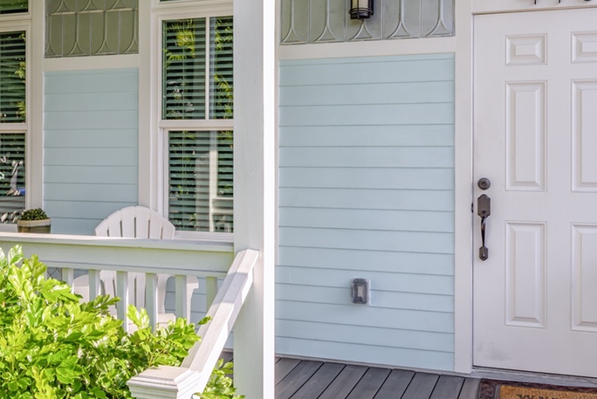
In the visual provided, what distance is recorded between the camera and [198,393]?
229 centimetres

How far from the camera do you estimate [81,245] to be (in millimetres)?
3079

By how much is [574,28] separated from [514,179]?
0.83 meters

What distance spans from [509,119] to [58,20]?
2.96 m

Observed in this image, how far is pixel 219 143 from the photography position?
4.62 m

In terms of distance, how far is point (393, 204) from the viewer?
4203mm

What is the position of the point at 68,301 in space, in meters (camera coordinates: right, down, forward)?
(-0.76, 0.33, 2.45)

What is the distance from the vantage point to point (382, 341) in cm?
428

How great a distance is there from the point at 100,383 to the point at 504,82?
2.65 m

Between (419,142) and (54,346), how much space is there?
2437 millimetres

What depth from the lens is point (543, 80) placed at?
394cm

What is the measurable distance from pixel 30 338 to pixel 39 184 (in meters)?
2.89

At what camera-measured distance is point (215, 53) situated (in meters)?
4.58

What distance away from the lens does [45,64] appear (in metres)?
4.90

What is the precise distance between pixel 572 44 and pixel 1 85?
368 cm

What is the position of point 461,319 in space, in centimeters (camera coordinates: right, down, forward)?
(85, 63, 411)

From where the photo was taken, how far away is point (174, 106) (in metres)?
4.67

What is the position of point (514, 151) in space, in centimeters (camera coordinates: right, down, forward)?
(112, -26, 401)
